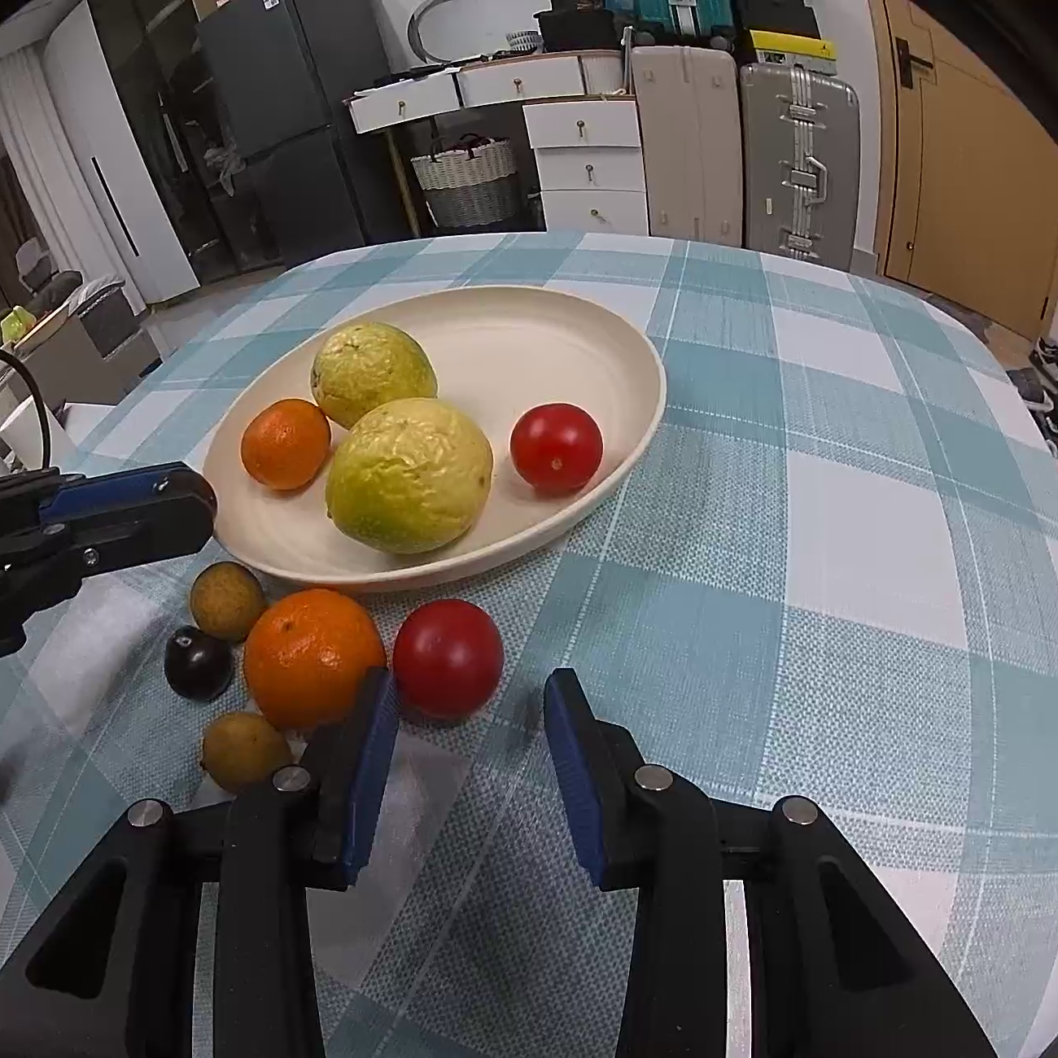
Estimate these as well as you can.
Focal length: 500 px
### how far between the red tomato at (448, 655) and the cream plate at (508, 351)
(in centimetres)
17.4 cm

### Do you know how wide the red tomato at (448, 655) is in centimetres?
2.7 cm

### Which is nearer to the camera, would you say: the red tomato at (448, 655) or the cream plate?
The red tomato

